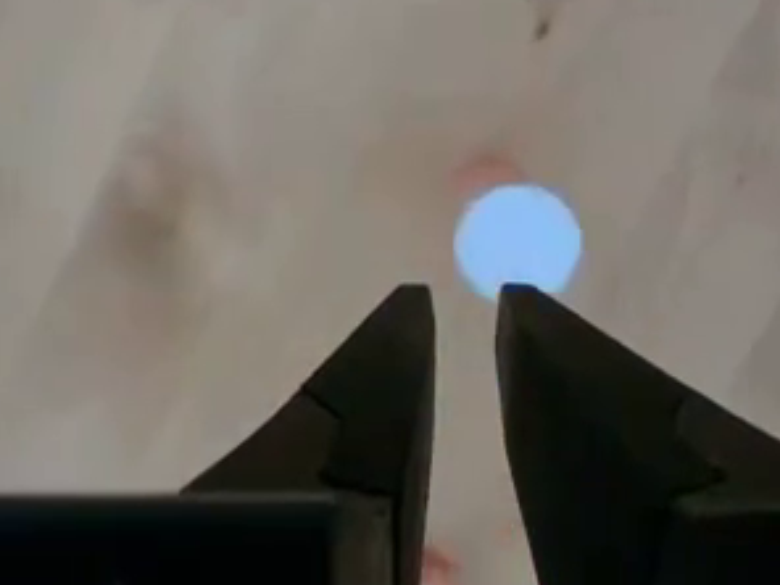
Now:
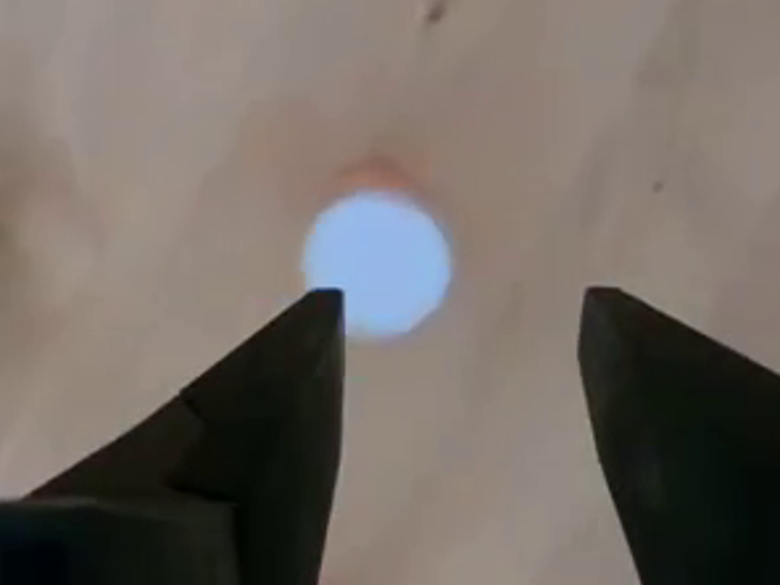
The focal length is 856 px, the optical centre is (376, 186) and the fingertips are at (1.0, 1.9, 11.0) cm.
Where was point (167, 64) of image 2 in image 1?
[308, 81]
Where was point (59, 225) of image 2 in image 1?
[216, 222]
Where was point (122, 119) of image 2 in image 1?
[270, 129]
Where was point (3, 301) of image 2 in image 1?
[171, 288]
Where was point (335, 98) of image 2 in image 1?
[455, 105]
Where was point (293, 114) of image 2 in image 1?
[418, 120]
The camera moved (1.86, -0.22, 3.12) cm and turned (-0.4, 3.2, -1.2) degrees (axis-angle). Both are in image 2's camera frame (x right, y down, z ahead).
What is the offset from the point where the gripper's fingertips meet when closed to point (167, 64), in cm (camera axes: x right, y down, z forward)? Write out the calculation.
Same point in image 1: (308, 81)
Lens distortion: small
Corrected for the turn = (308, 81) rotated by (0.4, -3.2, 1.2) degrees = (262, 72)
Shift in x = 262 - 167 = 95 px
Pixels from centre = 262 - 376 = -114 px
Depth = (focal length · move right - pixels from centre · move ahead) / shift = (856 · 1.86 - (-114) · 3.12) / 95 = (1592.16 - (-355.68)) / 95 = 1947.84 / 95 = 20.5 cm
Right of the camera = (x - centre x) · depth / focal length = (167 - 376) · 20.5 / 856 = -5.0 cm
Down from the camera = (y - centre y) · depth / focal length = (64 - 186) · 20.5 / 856 = -2.9 cm
From the fingertips = (right, down, depth) - fingertips = (-5.0, -2.9, 20.5) - (1.0, 1.9, 11.0) = (-6.0, -4.8, 9.5) cm
Between the fingers? no
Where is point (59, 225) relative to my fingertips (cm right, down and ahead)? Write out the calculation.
Same point in image 1: (216, 222)
Lens distortion: small
Corrected for the turn = (216, 222) rotated by (0.4, -3.2, 1.2) degrees = (165, 213)
Shift in x = 165 - 59 = 106 px
Pixels from centre = 165 - 376 = -211 px
Depth = (focal length · move right - pixels from centre · move ahead) / shift = (856 · 1.86 - (-211) · 3.12) / 106 = (1592.16 - (-658.32)) / 106 = 2250.48 / 106 = 21.2 cm
Right of the camera = (x - centre x) · depth / focal length = (59 - 376) · 21.2 / 856 = -7.9 cm
Down from the camera = (y - centre y) · depth / focal length = (225 - 186) · 21.2 / 856 = 1.0 cm
From the fingertips = (right, down, depth) - fingertips = (-7.9, 1.0, 21.2) - (1.0, 1.9, 11.0) = (-8.9, -0.9, 10.2) cm
Between the fingers? no
